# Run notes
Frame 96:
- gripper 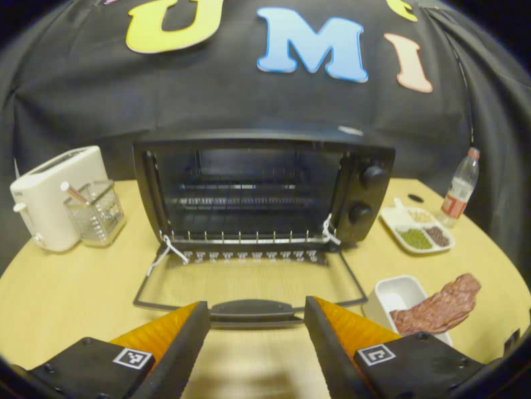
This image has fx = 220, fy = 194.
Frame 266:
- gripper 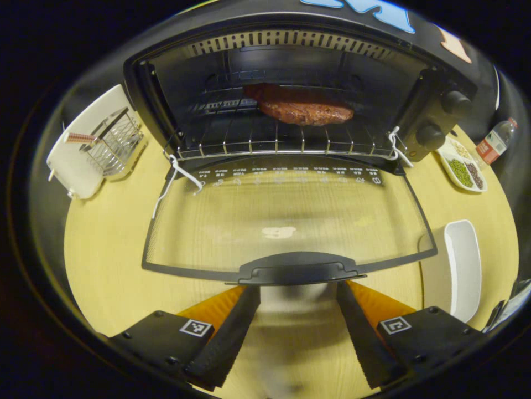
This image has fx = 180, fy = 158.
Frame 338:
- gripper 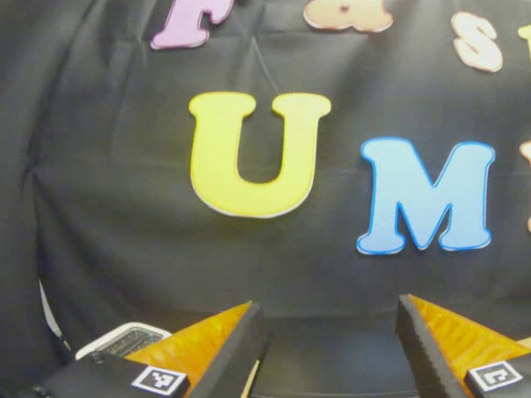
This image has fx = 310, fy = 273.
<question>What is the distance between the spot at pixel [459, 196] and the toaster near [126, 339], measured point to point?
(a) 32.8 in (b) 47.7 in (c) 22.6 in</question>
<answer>a</answer>
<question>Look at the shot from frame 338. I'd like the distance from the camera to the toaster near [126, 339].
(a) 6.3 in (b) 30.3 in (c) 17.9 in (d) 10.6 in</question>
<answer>c</answer>
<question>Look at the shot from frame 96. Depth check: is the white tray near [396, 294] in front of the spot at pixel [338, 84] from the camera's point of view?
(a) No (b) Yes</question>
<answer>b</answer>
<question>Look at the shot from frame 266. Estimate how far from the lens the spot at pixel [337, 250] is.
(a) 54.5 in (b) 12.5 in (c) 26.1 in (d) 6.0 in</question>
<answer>d</answer>
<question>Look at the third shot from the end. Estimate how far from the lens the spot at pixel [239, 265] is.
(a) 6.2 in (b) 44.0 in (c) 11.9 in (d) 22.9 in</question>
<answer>c</answer>
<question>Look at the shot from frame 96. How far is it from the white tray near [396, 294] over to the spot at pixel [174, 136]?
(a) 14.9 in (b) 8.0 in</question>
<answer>a</answer>
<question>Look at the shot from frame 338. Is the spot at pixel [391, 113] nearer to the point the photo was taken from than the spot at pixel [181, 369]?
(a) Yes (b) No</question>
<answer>b</answer>
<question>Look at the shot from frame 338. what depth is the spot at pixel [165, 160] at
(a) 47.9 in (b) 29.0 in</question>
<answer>b</answer>
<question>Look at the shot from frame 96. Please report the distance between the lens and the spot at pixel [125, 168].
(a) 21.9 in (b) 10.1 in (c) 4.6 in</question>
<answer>a</answer>
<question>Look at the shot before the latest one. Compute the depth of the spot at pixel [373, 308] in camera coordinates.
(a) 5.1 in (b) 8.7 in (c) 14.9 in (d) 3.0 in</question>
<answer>d</answer>
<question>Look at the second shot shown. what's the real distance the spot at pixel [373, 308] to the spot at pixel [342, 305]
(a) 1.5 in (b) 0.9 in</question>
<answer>a</answer>
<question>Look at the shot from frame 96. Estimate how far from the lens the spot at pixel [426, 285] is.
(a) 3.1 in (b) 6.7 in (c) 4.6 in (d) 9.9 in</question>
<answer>d</answer>
